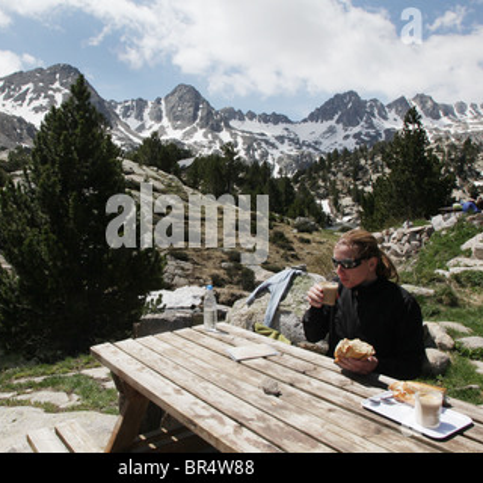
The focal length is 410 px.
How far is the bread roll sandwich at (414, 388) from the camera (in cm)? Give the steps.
Endpoints: (388, 389), (445, 391)
Physical size ≈ 32.0 cm
Apparent size = √((445 - 388)² + (391 - 389)²) = 57 px
Distance from the camera = focal length · physical size / apparent size = 410 · 32.0 / 57 = 230.2 cm
